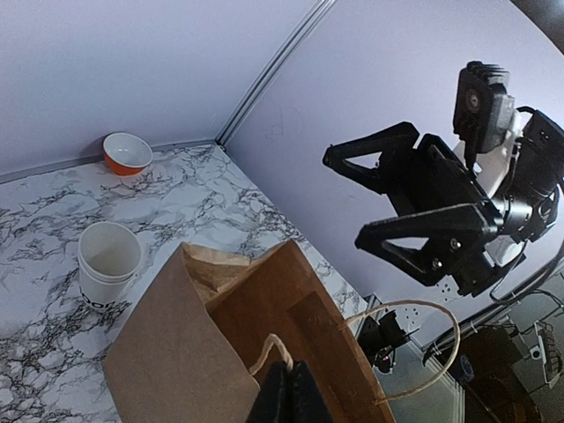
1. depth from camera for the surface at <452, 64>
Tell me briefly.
The surface at <452, 64> has a depth from the camera of 0.635 m.
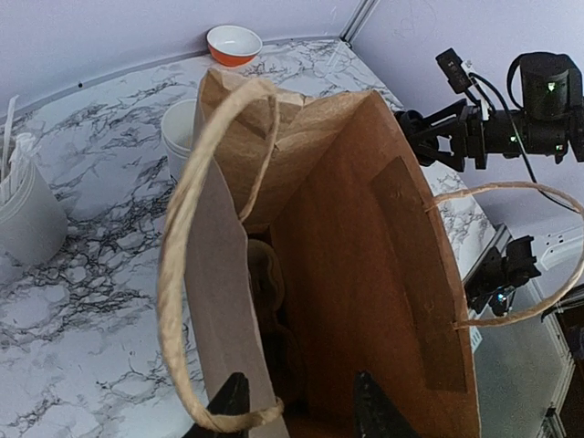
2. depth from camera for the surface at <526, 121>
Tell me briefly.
The surface at <526, 121> has a depth from the camera of 0.279 m.
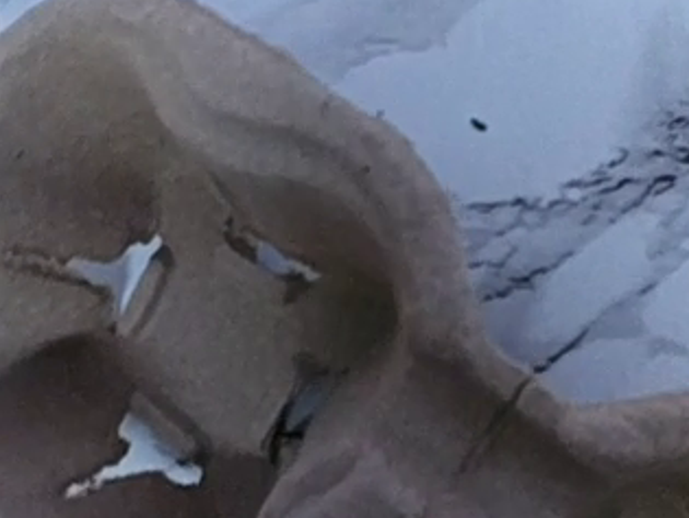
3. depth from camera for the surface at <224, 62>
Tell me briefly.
The surface at <224, 62> has a depth from the camera of 0.102 m.
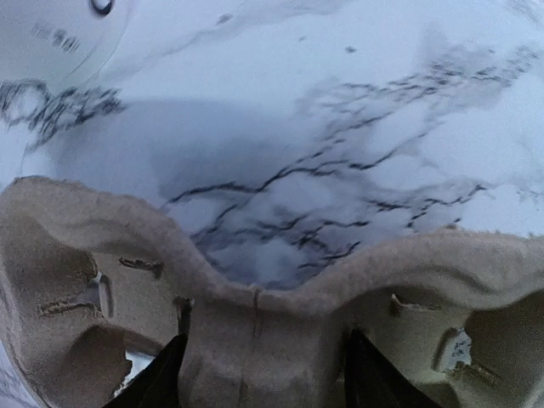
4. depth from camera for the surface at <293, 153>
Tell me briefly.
The surface at <293, 153> has a depth from the camera of 0.102 m.
